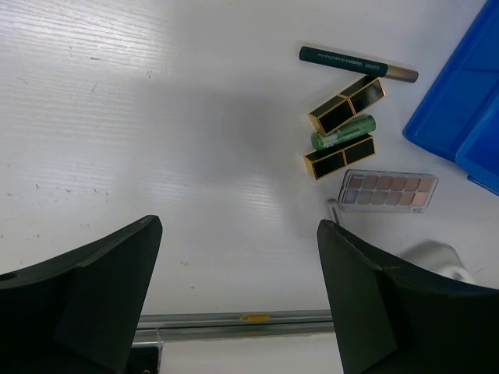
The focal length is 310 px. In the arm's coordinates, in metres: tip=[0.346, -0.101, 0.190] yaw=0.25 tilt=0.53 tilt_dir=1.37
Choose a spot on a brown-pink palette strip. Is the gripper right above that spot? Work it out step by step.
Brown-pink palette strip: pixel (388, 191)
Where the gripper would land: (201, 138)
Offset right in the picture ≈ 0.228 m
Offset up in the picture ≈ -0.078 m
Picture right, in the arm's axes = (cos(yaw), sin(yaw)) = (cos(0.25), sin(0.25)) = (0.969, 0.247)
Picture up, in the arm's axes = (-sin(yaw), cos(yaw)) = (-0.247, 0.969)
Move = offset right · picture right + offset up · picture up = 0.228 · (0.969, 0.247) + (-0.078) · (-0.247, 0.969) = (0.240, -0.019) m
Goal = tip + move = (0.346, -0.101) + (0.240, -0.019) = (0.586, -0.120) m
Distance to move = √(0.240² + (-0.019)²) = 0.241 m
Lined up (within 0.02 m)? 0.241 ≥ 0.02, so no
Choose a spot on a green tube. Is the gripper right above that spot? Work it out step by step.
Green tube: pixel (345, 131)
Where the gripper would land: (201, 138)
Offset right in the picture ≈ 0.148 m
Offset up in the picture ≈ 0.005 m
Picture right, in the arm's axes = (cos(yaw), sin(yaw)) = (cos(0.25), sin(0.25)) = (0.969, 0.247)
Picture up, in the arm's axes = (-sin(yaw), cos(yaw)) = (-0.247, 0.969)
Move = offset right · picture right + offset up · picture up = 0.148 · (0.969, 0.247) + 0.005 · (-0.247, 0.969) = (0.142, 0.041) m
Goal = tip + move = (0.346, -0.101) + (0.142, 0.041) = (0.488, -0.060) m
Distance to move = √(0.142² + 0.041²) = 0.148 m
Lined up (within 0.02 m)? 0.148 ≥ 0.02, so no
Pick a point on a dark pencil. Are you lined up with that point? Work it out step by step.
Dark pencil: pixel (358, 63)
Where the gripper would land: (201, 138)
Offset right in the picture ≈ 0.154 m
Offset up in the picture ≈ 0.071 m
Picture right, in the arm's axes = (cos(yaw), sin(yaw)) = (cos(0.25), sin(0.25)) = (0.969, 0.247)
Picture up, in the arm's axes = (-sin(yaw), cos(yaw)) = (-0.247, 0.969)
Move = offset right · picture right + offset up · picture up = 0.154 · (0.969, 0.247) + 0.071 · (-0.247, 0.969) = (0.132, 0.107) m
Goal = tip + move = (0.346, -0.101) + (0.132, 0.107) = (0.478, 0.006) m
Distance to move = √(0.132² + 0.107²) = 0.170 m
Lined up (within 0.02 m)? 0.170 ≥ 0.02, so no
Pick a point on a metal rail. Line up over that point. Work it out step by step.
Metal rail: pixel (233, 319)
Where the gripper would land: (201, 138)
Offset right in the picture ≈ 0.030 m
Offset up in the picture ≈ -0.259 m
Picture right, in the arm's axes = (cos(yaw), sin(yaw)) = (cos(0.25), sin(0.25)) = (0.969, 0.247)
Picture up, in the arm's axes = (-sin(yaw), cos(yaw)) = (-0.247, 0.969)
Move = offset right · picture right + offset up · picture up = 0.030 · (0.969, 0.247) + (-0.259) · (-0.247, 0.969) = (0.093, -0.244) m
Goal = tip + move = (0.346, -0.101) + (0.093, -0.244) = (0.439, -0.345) m
Distance to move = √(0.093² + (-0.244)²) = 0.261 m
Lined up already (within 0.02 m)? 0.261 ≥ 0.02, so no
